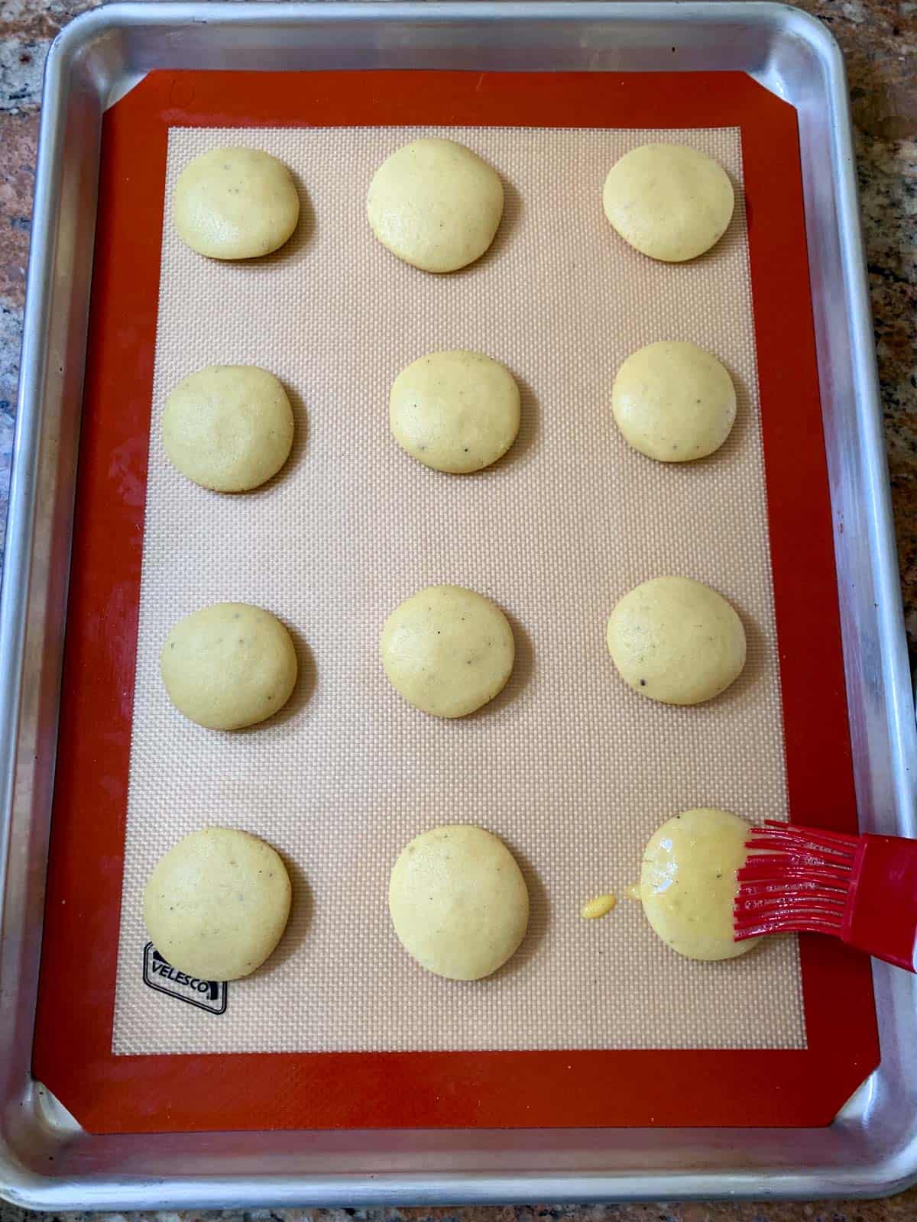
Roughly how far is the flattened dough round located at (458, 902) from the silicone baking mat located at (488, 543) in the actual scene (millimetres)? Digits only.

134

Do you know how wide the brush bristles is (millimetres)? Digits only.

46

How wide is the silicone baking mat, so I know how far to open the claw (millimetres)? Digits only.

261

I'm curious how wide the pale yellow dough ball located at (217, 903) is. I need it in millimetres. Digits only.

52

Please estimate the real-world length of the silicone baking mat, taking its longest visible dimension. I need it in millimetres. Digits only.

390

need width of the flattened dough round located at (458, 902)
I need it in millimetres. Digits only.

54

